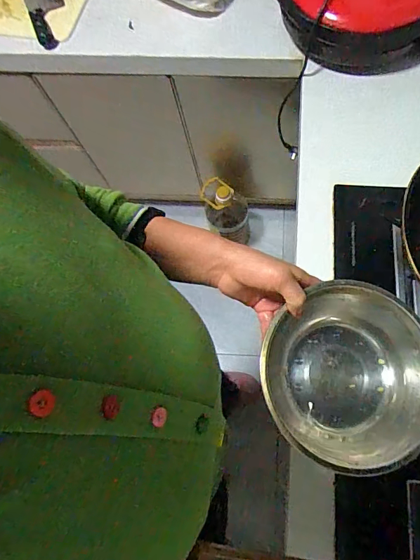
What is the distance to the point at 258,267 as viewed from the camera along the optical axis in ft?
1.334

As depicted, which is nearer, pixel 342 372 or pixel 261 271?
pixel 261 271

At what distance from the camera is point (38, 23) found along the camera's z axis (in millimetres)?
895

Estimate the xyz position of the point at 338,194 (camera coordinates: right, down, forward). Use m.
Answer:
(0.240, -0.158, 0.706)

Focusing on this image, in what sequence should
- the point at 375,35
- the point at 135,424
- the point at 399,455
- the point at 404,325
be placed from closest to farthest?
the point at 135,424 → the point at 399,455 → the point at 404,325 → the point at 375,35

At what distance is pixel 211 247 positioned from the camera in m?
0.424

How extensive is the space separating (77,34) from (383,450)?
38.55 inches

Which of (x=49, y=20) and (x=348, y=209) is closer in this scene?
(x=348, y=209)

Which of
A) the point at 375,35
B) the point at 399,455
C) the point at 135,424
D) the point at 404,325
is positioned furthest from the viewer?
the point at 375,35

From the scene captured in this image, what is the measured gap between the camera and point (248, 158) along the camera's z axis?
1.313 m

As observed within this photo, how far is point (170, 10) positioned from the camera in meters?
0.894

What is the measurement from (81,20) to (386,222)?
31.64 inches

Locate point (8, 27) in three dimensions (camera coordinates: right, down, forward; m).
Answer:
(-0.437, -0.558, 0.910)

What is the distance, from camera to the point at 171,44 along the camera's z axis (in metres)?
0.856

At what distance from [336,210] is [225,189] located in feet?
1.880

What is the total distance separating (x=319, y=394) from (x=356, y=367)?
54 millimetres

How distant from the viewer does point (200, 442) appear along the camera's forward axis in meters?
0.309

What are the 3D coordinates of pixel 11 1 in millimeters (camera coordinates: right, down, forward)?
(-440, -629, 931)

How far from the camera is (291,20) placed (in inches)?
29.49

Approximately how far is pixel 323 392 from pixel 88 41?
87.1 centimetres

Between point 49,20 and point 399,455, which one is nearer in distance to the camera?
point 399,455

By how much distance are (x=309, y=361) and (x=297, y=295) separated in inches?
4.00

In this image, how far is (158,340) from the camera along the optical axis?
0.982ft
